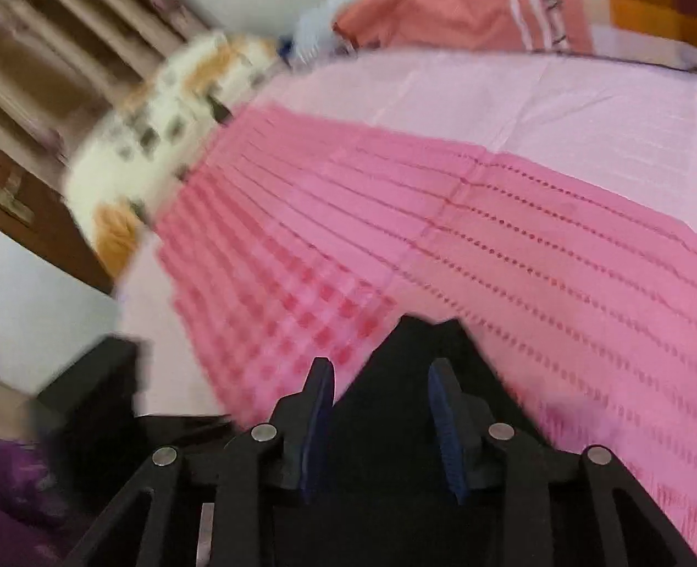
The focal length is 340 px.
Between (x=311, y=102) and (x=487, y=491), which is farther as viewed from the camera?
(x=311, y=102)

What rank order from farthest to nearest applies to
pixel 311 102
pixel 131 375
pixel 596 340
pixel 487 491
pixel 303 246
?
pixel 311 102
pixel 303 246
pixel 131 375
pixel 596 340
pixel 487 491

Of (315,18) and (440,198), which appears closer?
(440,198)

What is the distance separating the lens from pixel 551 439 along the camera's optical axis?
0.13 meters

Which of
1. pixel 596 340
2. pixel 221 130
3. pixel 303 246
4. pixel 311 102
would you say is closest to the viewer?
pixel 596 340

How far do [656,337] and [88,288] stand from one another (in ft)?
4.98

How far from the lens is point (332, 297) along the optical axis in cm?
25.2

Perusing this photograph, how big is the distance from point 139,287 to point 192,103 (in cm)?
37.1

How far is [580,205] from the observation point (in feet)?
0.56

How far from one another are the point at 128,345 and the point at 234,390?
5.02 inches

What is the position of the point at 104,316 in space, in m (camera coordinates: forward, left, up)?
(1.112, 0.996, -0.135)

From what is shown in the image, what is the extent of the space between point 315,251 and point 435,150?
0.431ft

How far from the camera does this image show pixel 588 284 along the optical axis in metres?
0.15

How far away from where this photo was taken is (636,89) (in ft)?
0.54

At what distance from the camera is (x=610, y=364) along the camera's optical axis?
0.13 metres

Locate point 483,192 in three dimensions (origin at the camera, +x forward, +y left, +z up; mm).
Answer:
(215, -93, 63)

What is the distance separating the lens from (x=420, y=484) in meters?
0.15

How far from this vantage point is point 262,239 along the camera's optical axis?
1.112 feet

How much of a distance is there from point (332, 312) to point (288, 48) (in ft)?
1.82

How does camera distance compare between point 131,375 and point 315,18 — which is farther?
point 315,18

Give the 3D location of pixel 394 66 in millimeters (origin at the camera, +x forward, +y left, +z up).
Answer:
(358, -52, 270)

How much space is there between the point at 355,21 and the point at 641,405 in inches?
20.64

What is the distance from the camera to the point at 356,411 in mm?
178
